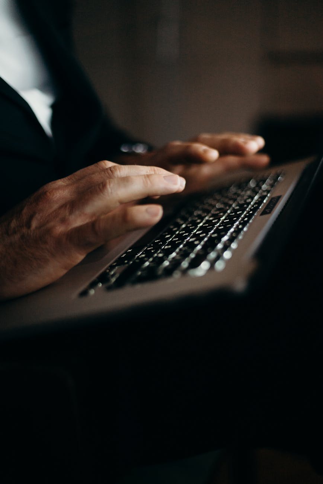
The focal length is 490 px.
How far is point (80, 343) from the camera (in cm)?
39.7
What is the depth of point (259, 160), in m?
0.691
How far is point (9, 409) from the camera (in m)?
0.413
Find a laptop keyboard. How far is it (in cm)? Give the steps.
Pixel: (193, 236)
Endpoints: (80, 295), (282, 177)
Apparent span = sqrt((282 - 80)^2 + (295 - 177)^2) = 234 px
Real span ≈ 22.0 cm
Depth = focal length * real span / apparent span = 490 * 22.0 / 234 = 46.1 cm
